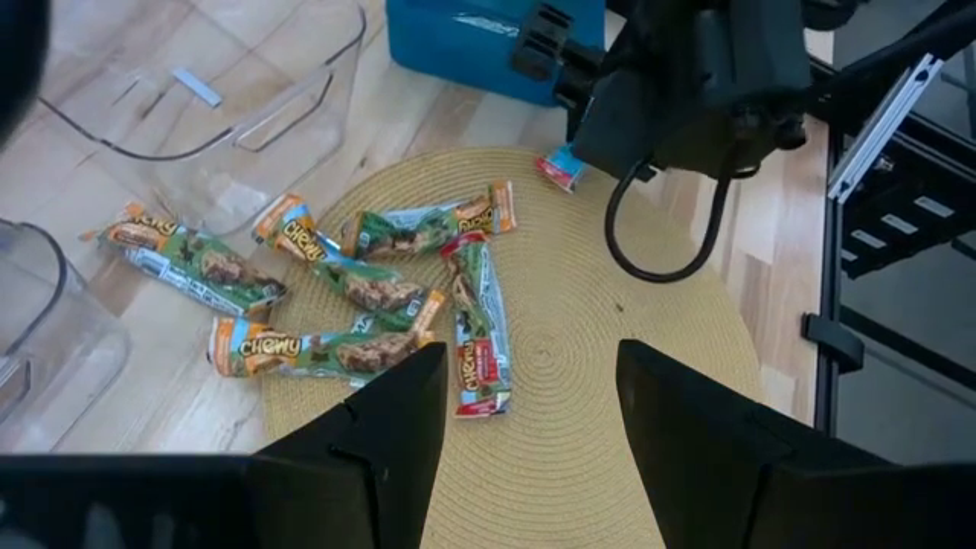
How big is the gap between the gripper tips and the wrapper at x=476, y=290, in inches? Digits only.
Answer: 9.4
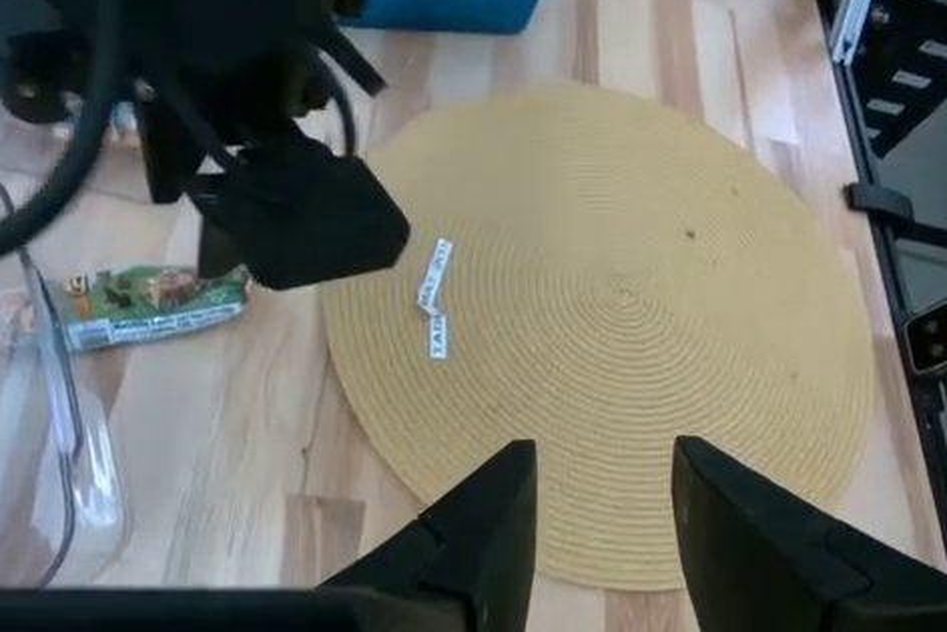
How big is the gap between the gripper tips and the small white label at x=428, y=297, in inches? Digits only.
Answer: 12.0
